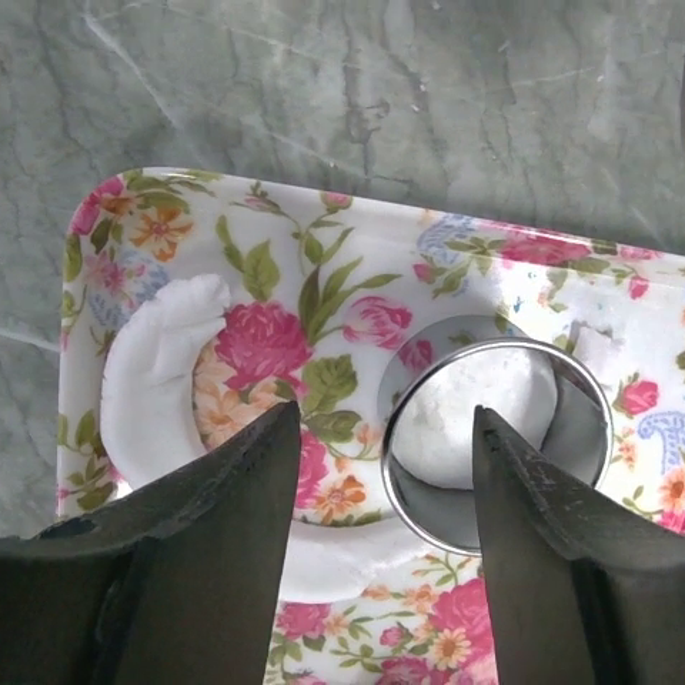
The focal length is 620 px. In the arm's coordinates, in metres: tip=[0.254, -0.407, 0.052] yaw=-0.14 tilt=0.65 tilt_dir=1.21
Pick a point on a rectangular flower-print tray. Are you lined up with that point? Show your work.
Rectangular flower-print tray: pixel (351, 270)
Where the gripper would land, going straight down: (371, 374)
Error right in the image ~ -0.005 m
Error up in the image ~ 0.032 m
Image right, in the arm's axes = (cos(yaw), sin(yaw)) = (cos(-0.14), sin(-0.14)) = (0.990, -0.140)
Image up, in the arm's axes = (-sin(yaw), cos(yaw)) = (0.140, 0.990)
Move = error right * image right + error up * image up = -0.005 * (0.990, -0.140) + 0.032 * (0.140, 0.990) = (0.000, 0.032) m
New position = tip + move = (0.254, -0.407) + (0.000, 0.032) = (0.254, -0.375) m
Distance to move = sqrt(0.000**2 + 0.032**2) = 0.032 m
Lined up (within 0.02 m)? 0.032 >= 0.02, so no
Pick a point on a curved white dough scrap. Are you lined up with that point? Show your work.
Curved white dough scrap: pixel (338, 557)
Where the gripper would land, going straight down: (371, 374)
Error right in the image ~ -0.011 m
Error up in the image ~ -0.056 m
Image right, in the arm's axes = (cos(yaw), sin(yaw)) = (cos(-0.14), sin(-0.14)) = (0.990, -0.140)
Image up, in the arm's axes = (-sin(yaw), cos(yaw)) = (0.140, 0.990)
Move = error right * image right + error up * image up = -0.011 * (0.990, -0.140) + (-0.056) * (0.140, 0.990) = (-0.019, -0.054) m
New position = tip + move = (0.254, -0.407) + (-0.019, -0.054) = (0.235, -0.461) m
Distance to move = sqrt((-0.019)**2 + (-0.054)**2) = 0.057 m
Lined up (within 0.02 m)? 0.057 >= 0.02, so no
